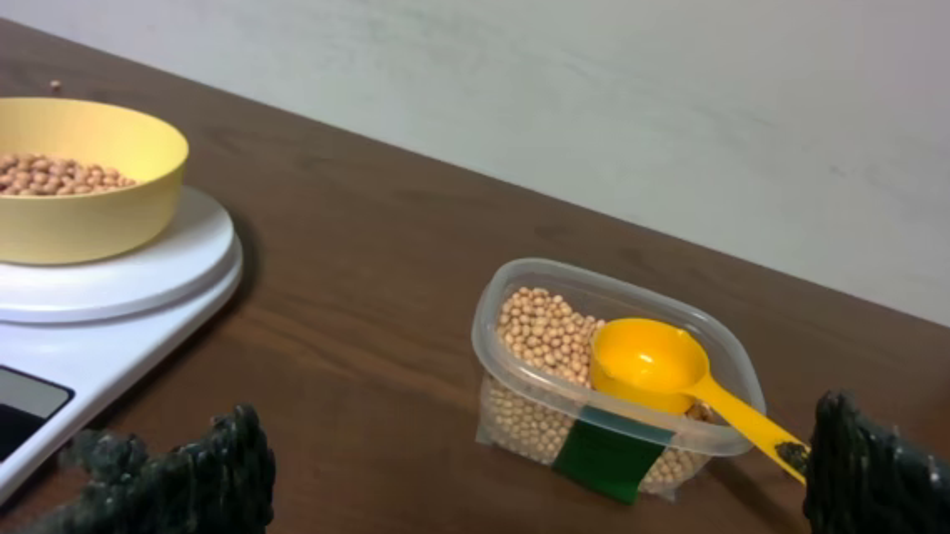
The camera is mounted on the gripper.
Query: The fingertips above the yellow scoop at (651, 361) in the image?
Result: no
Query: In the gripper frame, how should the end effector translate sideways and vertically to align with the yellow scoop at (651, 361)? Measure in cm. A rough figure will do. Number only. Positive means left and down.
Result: (-7, +11)
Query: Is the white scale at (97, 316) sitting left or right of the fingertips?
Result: left
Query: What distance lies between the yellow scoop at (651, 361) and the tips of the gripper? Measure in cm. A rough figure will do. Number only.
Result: 23
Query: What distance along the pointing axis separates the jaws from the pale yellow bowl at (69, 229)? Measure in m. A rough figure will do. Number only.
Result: 0.16
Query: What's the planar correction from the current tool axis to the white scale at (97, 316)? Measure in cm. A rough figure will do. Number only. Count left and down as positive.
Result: (+21, +6)
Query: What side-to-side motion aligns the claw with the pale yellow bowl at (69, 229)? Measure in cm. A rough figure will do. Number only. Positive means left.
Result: +21
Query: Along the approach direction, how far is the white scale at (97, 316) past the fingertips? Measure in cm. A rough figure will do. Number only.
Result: 16
